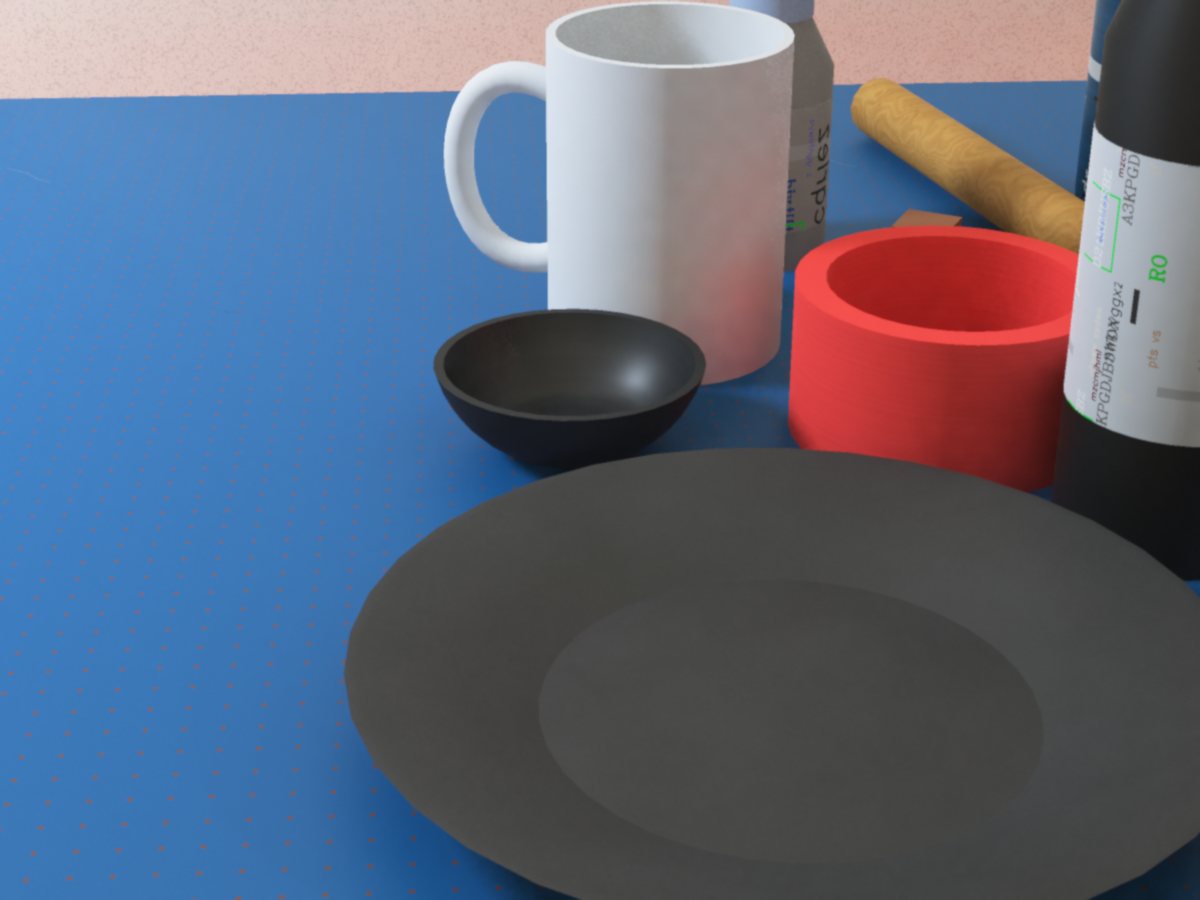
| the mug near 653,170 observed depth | 62.5 centimeters |
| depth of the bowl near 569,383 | 64.2 centimeters |
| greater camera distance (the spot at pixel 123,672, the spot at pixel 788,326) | the spot at pixel 788,326 |
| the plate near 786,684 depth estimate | 49.5 centimeters |
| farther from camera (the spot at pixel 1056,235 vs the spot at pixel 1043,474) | the spot at pixel 1056,235 |
